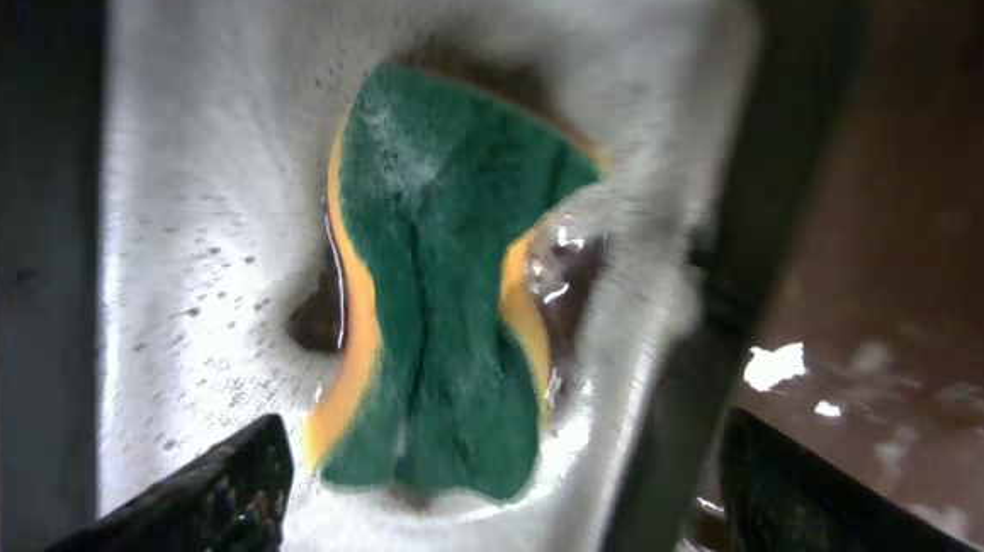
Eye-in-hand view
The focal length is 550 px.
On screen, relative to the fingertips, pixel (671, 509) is lower.
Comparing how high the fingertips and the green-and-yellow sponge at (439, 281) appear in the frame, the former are lower.
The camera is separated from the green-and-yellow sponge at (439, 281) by 139 millimeters.
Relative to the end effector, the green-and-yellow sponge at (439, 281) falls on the left.
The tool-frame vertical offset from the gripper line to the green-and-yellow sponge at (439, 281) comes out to 3 millimeters up.
